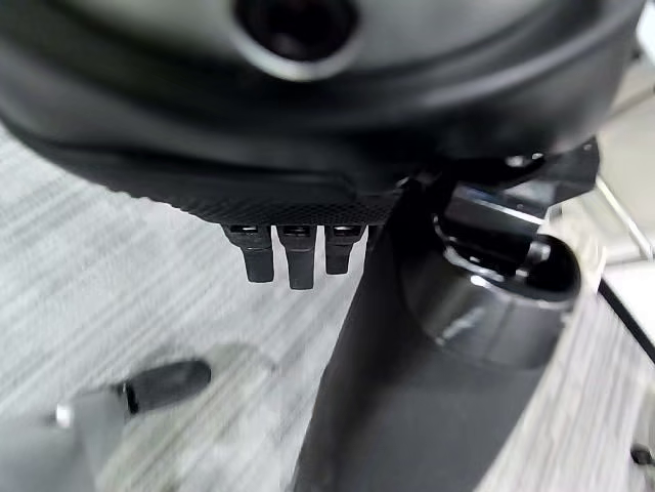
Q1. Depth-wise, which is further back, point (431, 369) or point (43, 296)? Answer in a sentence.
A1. Of point (431, 369) and point (43, 296), the one farther from the camera is point (43, 296).

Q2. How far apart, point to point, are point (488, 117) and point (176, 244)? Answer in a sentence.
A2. The distance separating point (488, 117) and point (176, 244) is roughly 25.5 inches.

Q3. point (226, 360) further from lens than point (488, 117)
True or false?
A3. true

